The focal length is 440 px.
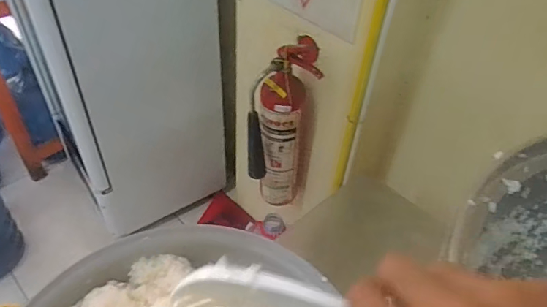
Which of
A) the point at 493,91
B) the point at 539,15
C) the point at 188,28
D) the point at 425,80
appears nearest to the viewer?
the point at 539,15

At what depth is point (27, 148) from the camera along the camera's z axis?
212.6 cm

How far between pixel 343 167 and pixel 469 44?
418 mm

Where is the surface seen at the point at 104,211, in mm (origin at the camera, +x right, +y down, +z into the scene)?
(-629, 217, 1645)

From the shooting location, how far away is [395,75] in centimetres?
119.0

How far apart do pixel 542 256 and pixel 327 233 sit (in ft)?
3.39

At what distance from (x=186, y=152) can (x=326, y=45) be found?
2.847ft

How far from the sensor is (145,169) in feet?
5.46

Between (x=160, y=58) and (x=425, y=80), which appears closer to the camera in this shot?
(x=425, y=80)

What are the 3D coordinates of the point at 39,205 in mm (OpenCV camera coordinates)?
(-1157, 254, 2177)

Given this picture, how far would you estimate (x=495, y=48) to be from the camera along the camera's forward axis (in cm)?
99.8

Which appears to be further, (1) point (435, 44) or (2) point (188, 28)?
(2) point (188, 28)

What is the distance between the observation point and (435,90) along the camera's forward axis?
112.1 cm

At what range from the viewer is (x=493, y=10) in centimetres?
98.0

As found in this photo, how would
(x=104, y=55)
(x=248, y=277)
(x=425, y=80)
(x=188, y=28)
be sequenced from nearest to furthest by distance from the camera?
(x=248, y=277) → (x=425, y=80) → (x=104, y=55) → (x=188, y=28)

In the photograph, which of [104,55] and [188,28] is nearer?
[104,55]

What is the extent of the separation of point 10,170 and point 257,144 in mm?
1586

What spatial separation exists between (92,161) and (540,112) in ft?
4.41

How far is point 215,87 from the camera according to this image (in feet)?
5.48

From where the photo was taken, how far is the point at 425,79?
3.720ft

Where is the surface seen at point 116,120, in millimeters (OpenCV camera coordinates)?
(-536, -114, 1506)

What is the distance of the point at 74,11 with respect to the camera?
48.38 inches

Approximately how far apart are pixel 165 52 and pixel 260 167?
0.61m
